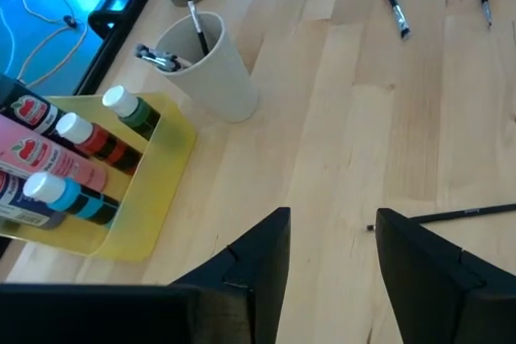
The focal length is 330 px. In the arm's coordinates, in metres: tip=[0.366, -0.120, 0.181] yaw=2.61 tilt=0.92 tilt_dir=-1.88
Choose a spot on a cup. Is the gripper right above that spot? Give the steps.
Cup: pixel (214, 80)
Going straight down, the gripper lands at: (378, 303)
Gap right in the picture ≈ -0.131 m
Gap up in the picture ≈ 0.200 m
Picture right, in the arm's axes = (cos(yaw), sin(yaw)) = (cos(2.61), sin(2.61)) = (-0.862, 0.507)
Picture up, in the arm's axes = (-sin(yaw), cos(yaw)) = (-0.507, -0.862)
Move = gap right × picture right + gap up × picture up = -0.131 × (-0.862, 0.507) + 0.200 × (-0.507, -0.862) = (0.012, -0.239) m
New position = tip + move = (0.366, -0.120) + (0.012, -0.239) = (0.378, -0.359) m
Distance to move = √(0.012² + (-0.239)²) = 0.239 m
Lined up (within 0.02 m)? 0.239 ≥ 0.02, so no
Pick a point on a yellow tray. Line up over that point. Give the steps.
Yellow tray: pixel (122, 242)
Going straight down, the gripper lands at: (378, 303)
Gap right in the picture ≈ -0.232 m
Gap up in the picture ≈ 0.057 m
Picture right, in the arm's axes = (cos(yaw), sin(yaw)) = (cos(2.61), sin(2.61)) = (-0.862, 0.507)
Picture up, in the arm's axes = (-sin(yaw), cos(yaw)) = (-0.507, -0.862)
Move = gap right × picture right + gap up × picture up = -0.232 × (-0.862, 0.507) + 0.057 × (-0.507, -0.862) = (0.171, -0.167) m
New position = tip + move = (0.366, -0.120) + (0.171, -0.167) = (0.537, -0.287) m
Distance to move = √(0.171² + (-0.167)²) = 0.239 m
Lined up before moving (within 0.02 m)? 0.239 ≥ 0.02, so no
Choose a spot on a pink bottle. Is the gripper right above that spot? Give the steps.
Pink bottle: pixel (11, 147)
Going straight down, the gripper lands at: (378, 303)
Gap right in the picture ≈ -0.335 m
Gap up in the picture ≈ 0.141 m
Picture right, in the arm's axes = (cos(yaw), sin(yaw)) = (cos(2.61), sin(2.61)) = (-0.862, 0.507)
Picture up, in the arm's axes = (-sin(yaw), cos(yaw)) = (-0.507, -0.862)
Move = gap right × picture right + gap up × picture up = -0.335 × (-0.862, 0.507) + 0.141 × (-0.507, -0.862) = (0.217, -0.291) m
New position = tip + move = (0.366, -0.120) + (0.217, -0.291) = (0.583, -0.411) m
Distance to move = √(0.217² + (-0.291)²) = 0.363 m
Lined up (within 0.02 m)? 0.363 ≥ 0.02, so no
